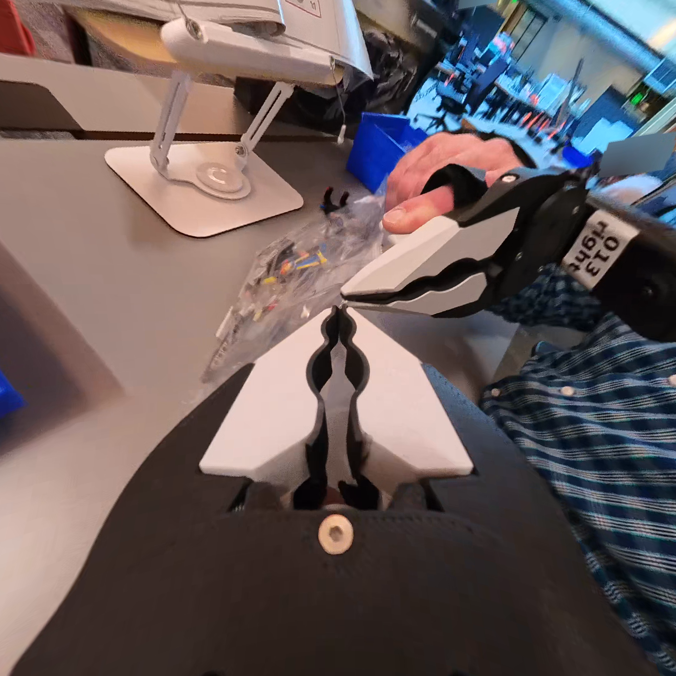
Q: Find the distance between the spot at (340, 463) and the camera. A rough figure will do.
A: 27 cm
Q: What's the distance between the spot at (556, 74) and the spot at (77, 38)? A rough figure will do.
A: 661 cm
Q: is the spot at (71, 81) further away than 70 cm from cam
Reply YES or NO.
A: NO
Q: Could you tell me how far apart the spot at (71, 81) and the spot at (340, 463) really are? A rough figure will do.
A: 62 cm
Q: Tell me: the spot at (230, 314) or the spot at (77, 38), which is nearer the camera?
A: The spot at (230, 314)
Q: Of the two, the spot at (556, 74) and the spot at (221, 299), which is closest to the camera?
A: The spot at (221, 299)
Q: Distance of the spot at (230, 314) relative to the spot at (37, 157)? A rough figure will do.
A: 27 cm
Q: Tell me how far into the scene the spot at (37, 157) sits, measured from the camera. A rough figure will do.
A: 31 cm
